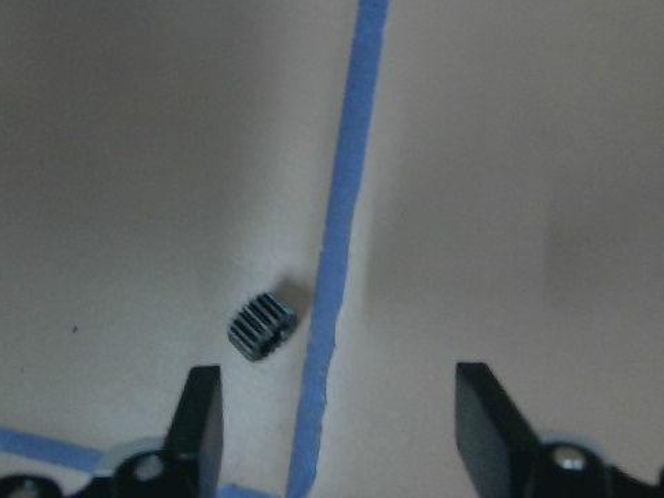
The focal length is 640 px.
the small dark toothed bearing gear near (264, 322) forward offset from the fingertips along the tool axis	6.2 cm
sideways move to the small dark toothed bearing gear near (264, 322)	Left: 2.1 cm
